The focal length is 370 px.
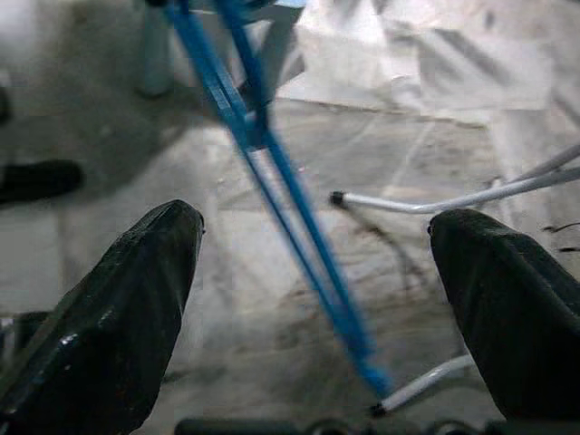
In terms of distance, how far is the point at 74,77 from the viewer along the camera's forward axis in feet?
2.695

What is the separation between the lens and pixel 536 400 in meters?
0.066

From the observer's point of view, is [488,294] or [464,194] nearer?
[488,294]

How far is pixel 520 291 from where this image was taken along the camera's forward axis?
6.6cm

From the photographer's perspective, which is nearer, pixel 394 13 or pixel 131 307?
pixel 131 307

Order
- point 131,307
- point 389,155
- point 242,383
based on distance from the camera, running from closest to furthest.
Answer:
point 131,307, point 242,383, point 389,155

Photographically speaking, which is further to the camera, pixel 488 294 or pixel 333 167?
pixel 333 167

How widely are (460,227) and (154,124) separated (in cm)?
84.9

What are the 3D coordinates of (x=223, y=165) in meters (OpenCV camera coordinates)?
(-0.151, -0.109, 0.847)

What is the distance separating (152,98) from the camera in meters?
0.855

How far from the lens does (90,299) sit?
6.0cm

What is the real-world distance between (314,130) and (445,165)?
1.369 feet

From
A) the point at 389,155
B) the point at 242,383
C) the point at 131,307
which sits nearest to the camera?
the point at 131,307

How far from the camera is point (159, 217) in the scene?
84mm

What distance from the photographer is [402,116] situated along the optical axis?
1.072 metres

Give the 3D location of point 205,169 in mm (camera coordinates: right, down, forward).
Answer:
(-190, -97, 832)

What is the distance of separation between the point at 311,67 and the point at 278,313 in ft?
2.141

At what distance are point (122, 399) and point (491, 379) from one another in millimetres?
74

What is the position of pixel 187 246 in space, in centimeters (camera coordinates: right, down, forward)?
(-2.5, 0.8, 9.2)

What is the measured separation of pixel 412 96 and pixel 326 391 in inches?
33.54

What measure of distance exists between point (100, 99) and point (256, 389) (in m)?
0.716

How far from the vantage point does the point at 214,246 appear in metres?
0.787

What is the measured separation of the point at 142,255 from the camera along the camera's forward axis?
2.74 inches
